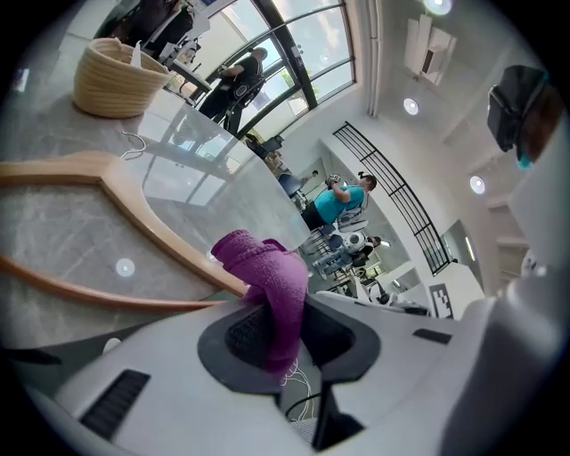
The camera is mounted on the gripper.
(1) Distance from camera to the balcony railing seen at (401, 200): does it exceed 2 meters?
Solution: Yes.
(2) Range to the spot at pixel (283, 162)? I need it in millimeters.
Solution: 4526 millimeters.
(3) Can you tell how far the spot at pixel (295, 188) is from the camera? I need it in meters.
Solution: 2.084 meters.
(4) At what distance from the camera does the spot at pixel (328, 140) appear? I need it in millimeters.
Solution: 4270 millimeters.
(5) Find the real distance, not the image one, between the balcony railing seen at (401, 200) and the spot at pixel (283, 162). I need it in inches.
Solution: 163.7 inches.
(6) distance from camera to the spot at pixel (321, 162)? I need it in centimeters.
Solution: 534.3 centimeters.
